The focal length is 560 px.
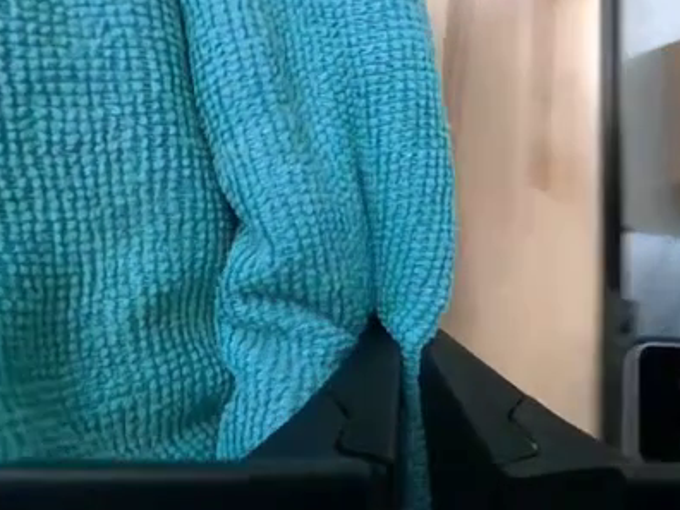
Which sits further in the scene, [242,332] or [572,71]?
[572,71]

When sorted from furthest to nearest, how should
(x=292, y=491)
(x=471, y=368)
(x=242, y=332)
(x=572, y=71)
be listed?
(x=572, y=71), (x=242, y=332), (x=471, y=368), (x=292, y=491)

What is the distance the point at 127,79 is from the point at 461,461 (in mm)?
81

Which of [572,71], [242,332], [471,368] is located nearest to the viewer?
[471,368]

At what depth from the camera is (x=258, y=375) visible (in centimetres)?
10.0

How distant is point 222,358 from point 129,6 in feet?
0.211

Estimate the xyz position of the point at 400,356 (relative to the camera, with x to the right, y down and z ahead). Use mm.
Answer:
(10, 16, 89)

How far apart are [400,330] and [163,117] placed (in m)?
0.056

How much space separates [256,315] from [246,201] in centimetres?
2.0

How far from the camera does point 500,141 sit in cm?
14.5

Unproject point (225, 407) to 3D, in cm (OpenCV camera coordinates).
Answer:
(-2.1, 2.9, 10.5)

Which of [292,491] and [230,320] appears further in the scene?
[230,320]

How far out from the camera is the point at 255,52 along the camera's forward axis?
10.1 cm

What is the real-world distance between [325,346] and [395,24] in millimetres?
62

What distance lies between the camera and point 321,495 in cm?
3.5

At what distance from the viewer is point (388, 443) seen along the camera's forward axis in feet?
0.205

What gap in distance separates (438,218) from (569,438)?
47 millimetres

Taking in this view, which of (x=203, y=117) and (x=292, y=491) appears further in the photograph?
(x=203, y=117)

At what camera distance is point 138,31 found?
0.319 feet

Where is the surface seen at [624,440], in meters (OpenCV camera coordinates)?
(0.100, 0.065, 0.190)

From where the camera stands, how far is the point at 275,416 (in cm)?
9.7

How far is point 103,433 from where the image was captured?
9.6 cm

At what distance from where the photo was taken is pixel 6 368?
0.087 meters
